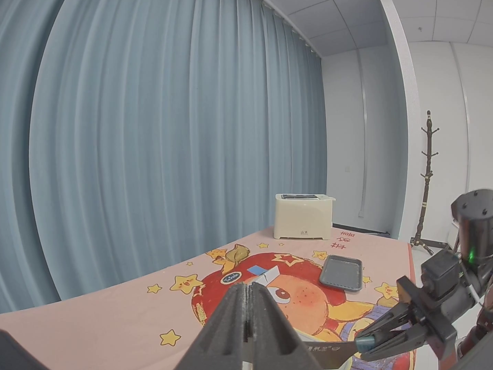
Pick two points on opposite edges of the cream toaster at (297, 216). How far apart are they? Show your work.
Physical size ~ 22.1 cm
Endpoints: (274, 216), (332, 217)
Apparent size = sqrt((332 - 274)**2 + (217 - 216)**2) = 58 px
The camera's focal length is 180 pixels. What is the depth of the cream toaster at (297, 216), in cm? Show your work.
Depth = focal length * physical size / apparent size = 180 * 22.1 / 58 = 68.6 cm
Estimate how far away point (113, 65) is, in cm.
65.3
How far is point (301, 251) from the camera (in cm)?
56.8
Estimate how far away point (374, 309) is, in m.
0.278
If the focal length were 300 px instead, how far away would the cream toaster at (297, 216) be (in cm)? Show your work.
Depth = focal length * physical size / apparent size = 300 * 22.1 / 58 = 114.3 cm
